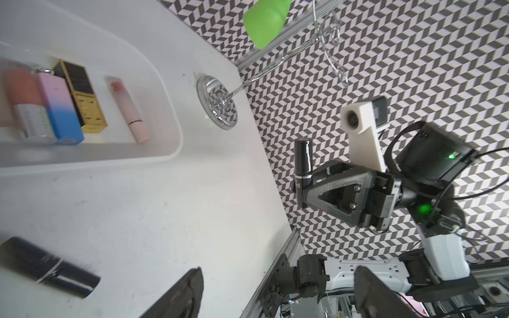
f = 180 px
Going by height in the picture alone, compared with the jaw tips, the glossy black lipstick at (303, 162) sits higher.
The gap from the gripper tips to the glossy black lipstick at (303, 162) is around 11.9 cm.
